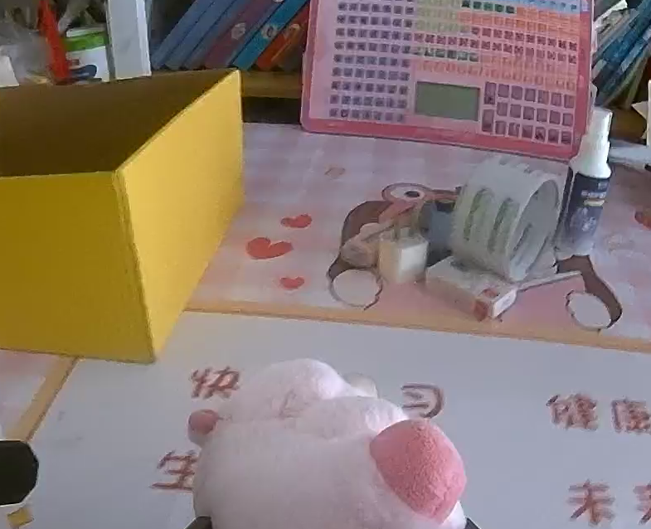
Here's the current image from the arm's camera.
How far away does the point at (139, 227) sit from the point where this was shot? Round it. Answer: 31 centimetres
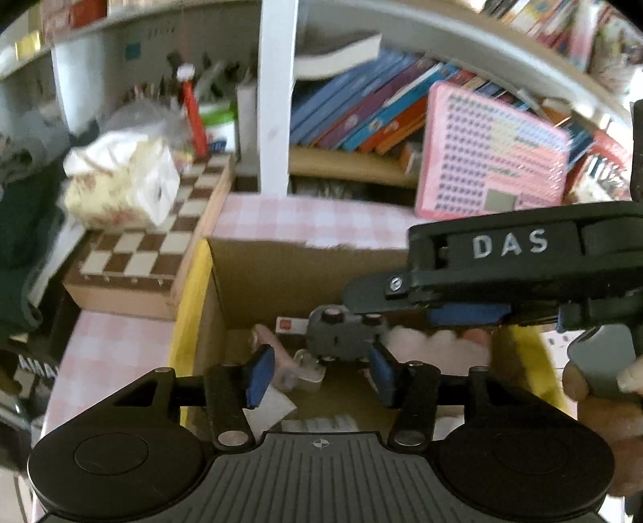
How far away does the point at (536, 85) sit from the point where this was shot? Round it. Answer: 46 centimetres
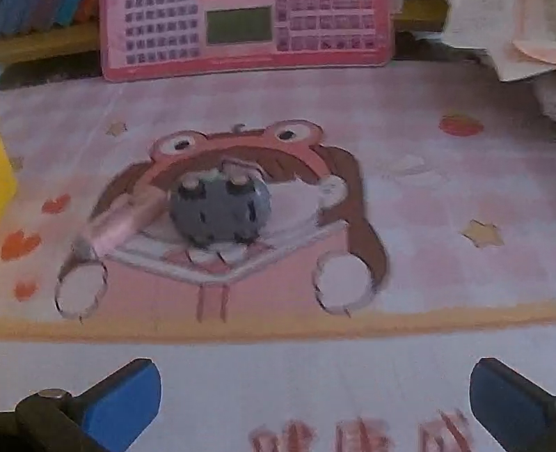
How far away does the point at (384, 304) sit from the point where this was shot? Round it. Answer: 28 centimetres
